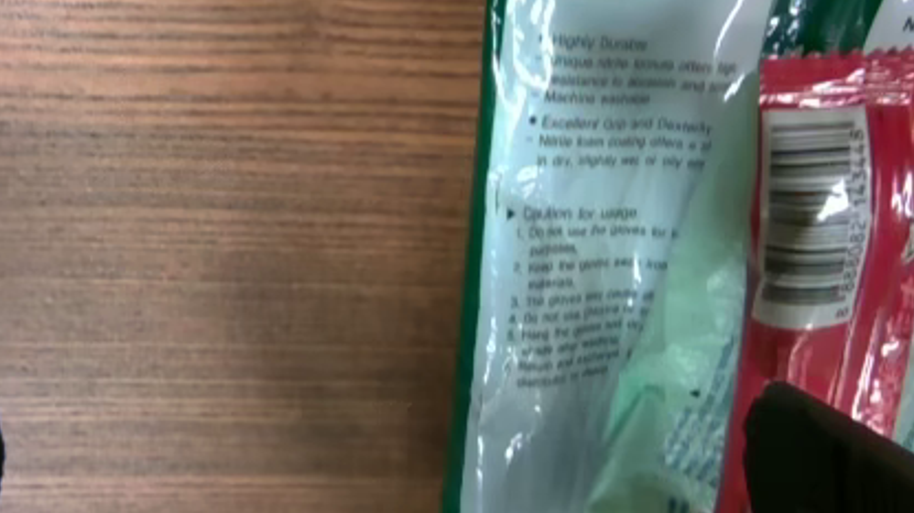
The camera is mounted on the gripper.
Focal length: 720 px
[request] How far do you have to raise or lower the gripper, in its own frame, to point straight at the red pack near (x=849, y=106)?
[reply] up by 4 cm
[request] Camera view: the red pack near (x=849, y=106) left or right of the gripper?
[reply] right
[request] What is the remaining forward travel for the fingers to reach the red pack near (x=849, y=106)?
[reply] approx. 2 cm
